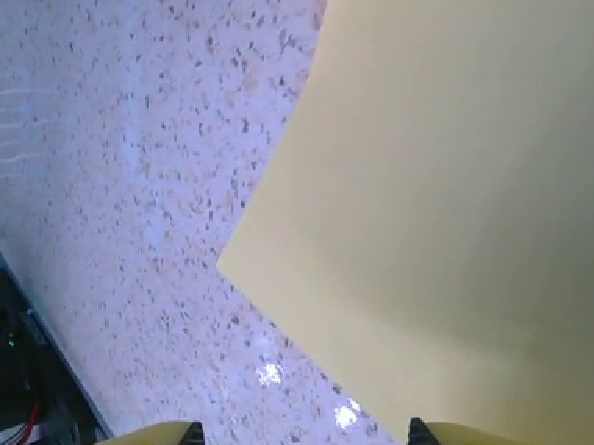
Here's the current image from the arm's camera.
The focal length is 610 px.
(1) what depth is the surface at 480,83 at
Answer in a sentence.
Solution: In this image, the depth of the surface at 480,83 is roughly 0.097 m.
(2) what depth is the surface at 324,186 at
Answer in a sentence.
Solution: In this image, the depth of the surface at 324,186 is roughly 0.135 m.
(3) what depth is the surface at 554,333 at
Answer in a sentence.
Solution: In this image, the depth of the surface at 554,333 is roughly 0.095 m.
